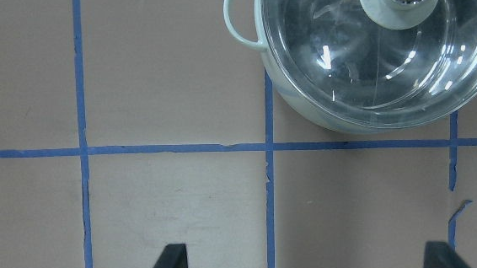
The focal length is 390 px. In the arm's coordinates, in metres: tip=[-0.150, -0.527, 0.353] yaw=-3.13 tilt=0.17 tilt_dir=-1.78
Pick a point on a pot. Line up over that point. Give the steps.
Pot: pixel (398, 62)
Going straight down, the gripper lands at: (282, 176)
Gap right in the image ≈ 0.116 m
Gap up in the image ≈ 0.123 m
Image right, in the arm's axes = (cos(yaw), sin(yaw)) = (cos(-3.13), sin(-3.13)) = (-1.000, -0.012)
Image up, in the arm's axes = (-sin(yaw), cos(yaw)) = (0.012, -1.000)
Move = gap right × image right + gap up × image up = 0.116 × (-1.000, -0.012) + 0.123 × (0.012, -1.000) = (-0.115, -0.124) m
New position = tip + move = (-0.150, -0.527) + (-0.115, -0.124) = (-0.265, -0.651) m
Distance to move = √((-0.115)² + (-0.124)²) = 0.169 m
Lined up already (within 0.02 m)? 0.169 ≥ 0.02, so no
